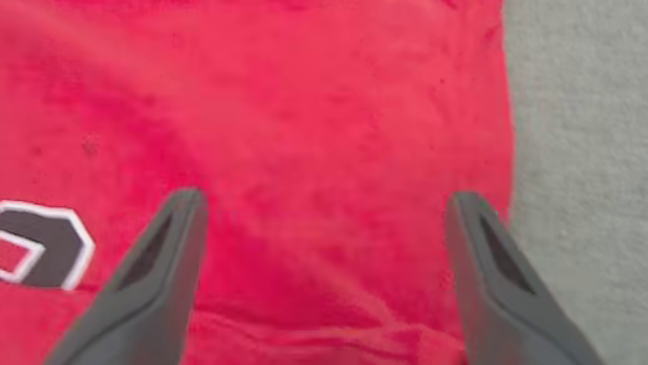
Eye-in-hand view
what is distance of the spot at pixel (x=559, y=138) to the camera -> That's 21.7 centimetres.
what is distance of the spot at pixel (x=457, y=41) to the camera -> That's 23.5 centimetres.
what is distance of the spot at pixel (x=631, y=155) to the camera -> That's 21.2 centimetres.
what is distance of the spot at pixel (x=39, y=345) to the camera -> That's 18.8 centimetres.
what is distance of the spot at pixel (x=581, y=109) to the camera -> That's 22.2 centimetres.
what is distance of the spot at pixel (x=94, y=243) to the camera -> That's 21.3 centimetres.
